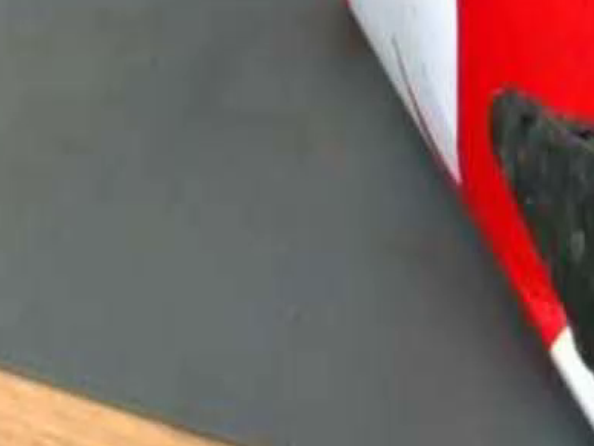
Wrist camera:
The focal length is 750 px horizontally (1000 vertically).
Pick the nearer of the surface at x=334, y=81 and the surface at x=296, y=334. Use a full sentence. -> Between the surface at x=334, y=81 and the surface at x=296, y=334, the lens is nearest to the surface at x=296, y=334.
Guess how far the surface at x=322, y=85 is from the lens. Measure in m. A rough figure will do. Use a full sentence. -> The depth of the surface at x=322, y=85 is 0.34 m.
Estimate the distance that separates the surface at x=155, y=19 and the surface at x=5, y=347. Measure in m. A rough figure will do. Use a full sentence. -> distance from the surface at x=155, y=19 to the surface at x=5, y=347 is roughly 0.20 m
